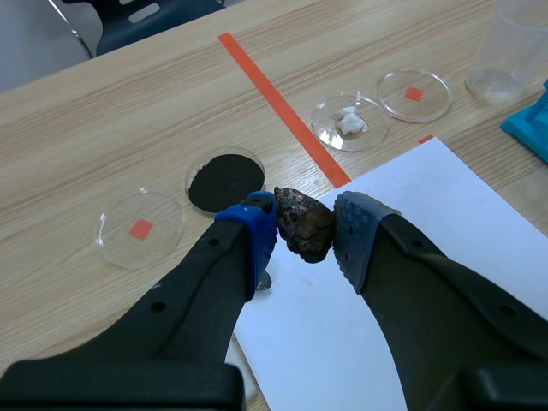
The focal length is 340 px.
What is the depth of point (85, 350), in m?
0.063
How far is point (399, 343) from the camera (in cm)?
9.7
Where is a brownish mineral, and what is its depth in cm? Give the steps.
Position in the image: (305, 220)
Endpoints: (277, 225), (334, 225)
Apparent size = 334 - 277 = 57 px
Real size ≈ 2.2 cm
Depth = focal length · real size / apparent size = 340 · 2.2 / 57 = 13.1 cm
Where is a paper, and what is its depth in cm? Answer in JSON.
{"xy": [311, 338], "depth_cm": 28.7}
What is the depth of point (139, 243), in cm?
34.4
